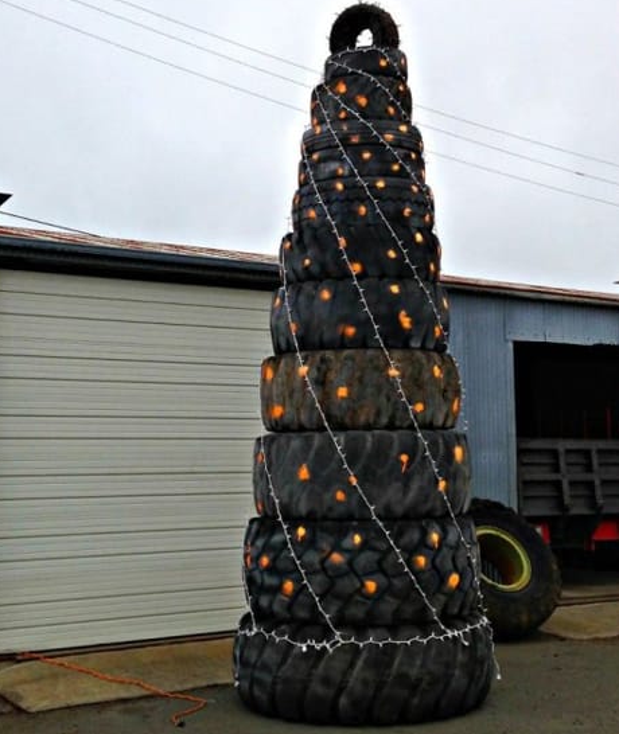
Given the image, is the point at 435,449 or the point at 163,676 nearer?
the point at 435,449

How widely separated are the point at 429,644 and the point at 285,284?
9.24 ft

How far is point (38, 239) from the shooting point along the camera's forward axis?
9587 millimetres

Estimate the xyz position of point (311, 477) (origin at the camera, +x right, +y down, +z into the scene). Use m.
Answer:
(0.01, 0.77, 7.09)

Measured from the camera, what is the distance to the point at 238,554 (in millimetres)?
10684

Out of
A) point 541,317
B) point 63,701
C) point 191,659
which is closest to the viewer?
point 63,701

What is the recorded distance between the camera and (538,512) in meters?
14.0

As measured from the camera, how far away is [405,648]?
6.81 meters

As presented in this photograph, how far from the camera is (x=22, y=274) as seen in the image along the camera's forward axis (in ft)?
31.6

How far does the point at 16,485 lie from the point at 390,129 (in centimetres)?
474

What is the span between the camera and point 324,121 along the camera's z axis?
7.88 meters

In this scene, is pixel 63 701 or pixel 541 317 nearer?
pixel 63 701

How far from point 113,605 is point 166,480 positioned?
1.31 metres

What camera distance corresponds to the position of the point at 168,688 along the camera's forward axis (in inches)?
327

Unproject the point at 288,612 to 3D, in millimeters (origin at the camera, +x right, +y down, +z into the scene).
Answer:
(-143, 1688, 7058)

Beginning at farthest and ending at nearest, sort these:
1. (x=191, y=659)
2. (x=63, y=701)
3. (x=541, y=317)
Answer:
(x=541, y=317), (x=191, y=659), (x=63, y=701)

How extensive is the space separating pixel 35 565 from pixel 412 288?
4.58 m

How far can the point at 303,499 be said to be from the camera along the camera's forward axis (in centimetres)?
710

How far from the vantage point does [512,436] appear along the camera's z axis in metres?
12.7

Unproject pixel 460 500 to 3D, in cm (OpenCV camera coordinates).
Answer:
(109, 97, 738)

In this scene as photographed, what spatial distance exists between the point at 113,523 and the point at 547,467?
6711mm

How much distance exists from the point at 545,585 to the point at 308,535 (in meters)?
4.53

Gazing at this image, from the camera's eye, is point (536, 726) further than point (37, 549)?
No
